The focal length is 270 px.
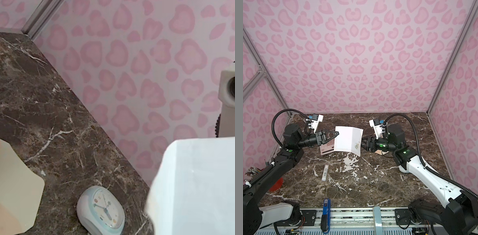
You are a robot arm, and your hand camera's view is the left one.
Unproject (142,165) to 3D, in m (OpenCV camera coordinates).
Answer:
(0.082, 0.141, 0.855)

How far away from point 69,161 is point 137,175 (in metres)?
0.240

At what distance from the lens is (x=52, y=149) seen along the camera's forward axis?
23.42 inches

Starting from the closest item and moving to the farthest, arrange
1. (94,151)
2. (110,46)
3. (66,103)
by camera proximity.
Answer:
(94,151) → (66,103) → (110,46)

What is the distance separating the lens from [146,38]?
777 millimetres

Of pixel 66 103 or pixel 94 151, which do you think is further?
pixel 66 103

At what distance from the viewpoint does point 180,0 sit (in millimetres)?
725

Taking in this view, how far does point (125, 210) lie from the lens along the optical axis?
642 millimetres

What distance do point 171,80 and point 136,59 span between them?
0.382 ft

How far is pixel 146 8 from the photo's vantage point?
76.0cm

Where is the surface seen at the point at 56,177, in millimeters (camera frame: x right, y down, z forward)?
(-116, 111, 554)

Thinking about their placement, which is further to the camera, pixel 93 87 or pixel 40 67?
pixel 93 87

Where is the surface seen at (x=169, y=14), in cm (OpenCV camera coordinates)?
(14.6, -26.1, 74.2)

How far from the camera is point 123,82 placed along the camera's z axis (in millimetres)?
825

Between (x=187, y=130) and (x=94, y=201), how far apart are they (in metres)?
0.376

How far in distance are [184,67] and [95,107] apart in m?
0.298

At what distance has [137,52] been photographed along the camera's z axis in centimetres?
79.3

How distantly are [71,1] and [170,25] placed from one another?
0.972 ft

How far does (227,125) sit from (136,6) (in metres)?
0.600

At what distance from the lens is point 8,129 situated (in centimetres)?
54.9

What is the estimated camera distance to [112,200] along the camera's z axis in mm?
566

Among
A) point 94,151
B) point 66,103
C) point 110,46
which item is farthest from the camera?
point 110,46
